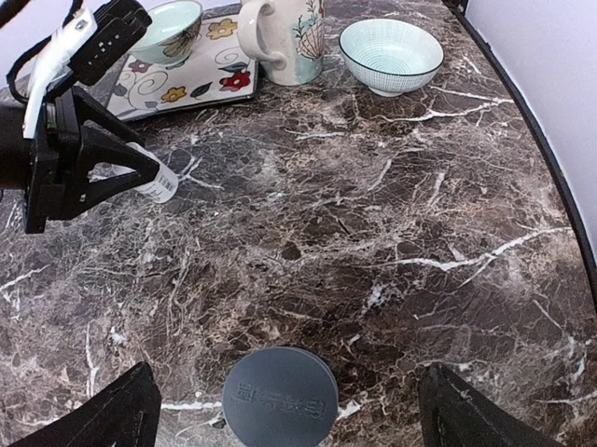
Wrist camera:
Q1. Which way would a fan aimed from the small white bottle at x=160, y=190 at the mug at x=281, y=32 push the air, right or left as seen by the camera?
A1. right

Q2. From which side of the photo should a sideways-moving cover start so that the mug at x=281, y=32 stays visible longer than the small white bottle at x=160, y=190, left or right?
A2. left

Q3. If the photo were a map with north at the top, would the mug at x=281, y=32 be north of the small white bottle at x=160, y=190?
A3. yes

